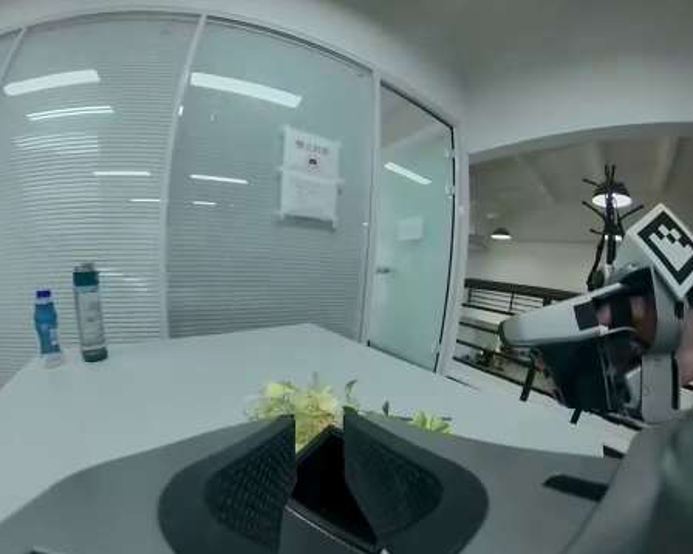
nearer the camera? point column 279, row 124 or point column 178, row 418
Weighing point column 279, row 124 against point column 178, row 418 for camera distance, the nearer is point column 178, row 418.
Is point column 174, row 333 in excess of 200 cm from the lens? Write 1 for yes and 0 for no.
0
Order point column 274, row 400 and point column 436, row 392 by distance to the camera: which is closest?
Looking at point column 274, row 400 and point column 436, row 392, the camera sits closer to point column 274, row 400.
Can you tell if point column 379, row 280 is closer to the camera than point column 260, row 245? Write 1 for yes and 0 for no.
0
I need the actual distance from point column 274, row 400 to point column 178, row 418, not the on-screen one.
The Euclidean distance from point column 274, row 400 to point column 178, row 418 measures 17.8 cm.
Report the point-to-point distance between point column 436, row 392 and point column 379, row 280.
The estimated distance from point column 379, row 280 to point column 436, row 392 is 196.4 cm.
